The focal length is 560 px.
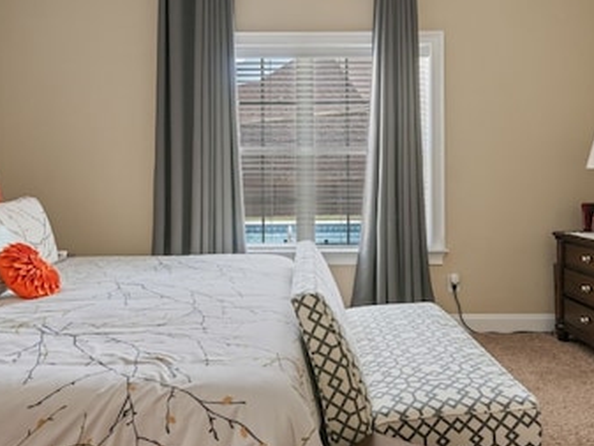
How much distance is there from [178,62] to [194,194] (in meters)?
0.89

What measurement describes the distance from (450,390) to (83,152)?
9.95ft

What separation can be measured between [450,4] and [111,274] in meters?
2.81

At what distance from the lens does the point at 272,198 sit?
3.99 metres

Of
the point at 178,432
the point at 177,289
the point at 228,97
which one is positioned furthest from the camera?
the point at 228,97

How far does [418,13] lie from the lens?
375 cm

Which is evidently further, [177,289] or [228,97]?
[228,97]

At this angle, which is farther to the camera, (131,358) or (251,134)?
(251,134)

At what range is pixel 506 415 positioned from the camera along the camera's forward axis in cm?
176

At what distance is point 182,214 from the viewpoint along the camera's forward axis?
148 inches

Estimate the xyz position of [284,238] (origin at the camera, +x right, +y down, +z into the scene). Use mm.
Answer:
(-83, 104, 4020)

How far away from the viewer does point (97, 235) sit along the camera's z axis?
13.0 feet

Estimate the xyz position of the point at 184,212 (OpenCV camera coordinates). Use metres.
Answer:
(-0.75, -0.08, 3.77)

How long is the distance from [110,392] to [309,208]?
8.89 feet

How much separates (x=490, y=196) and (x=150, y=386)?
308 centimetres

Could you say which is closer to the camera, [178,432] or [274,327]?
[178,432]

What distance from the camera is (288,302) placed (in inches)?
83.5

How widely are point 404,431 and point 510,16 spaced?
309 centimetres

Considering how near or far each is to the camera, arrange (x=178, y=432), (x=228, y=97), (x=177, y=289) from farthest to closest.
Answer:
(x=228, y=97) → (x=177, y=289) → (x=178, y=432)

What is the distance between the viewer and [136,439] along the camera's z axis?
4.35 feet

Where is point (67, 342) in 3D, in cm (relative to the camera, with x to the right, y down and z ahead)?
(-66, 34, 167)

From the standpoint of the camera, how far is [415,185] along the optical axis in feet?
12.1

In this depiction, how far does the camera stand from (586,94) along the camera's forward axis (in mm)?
3800
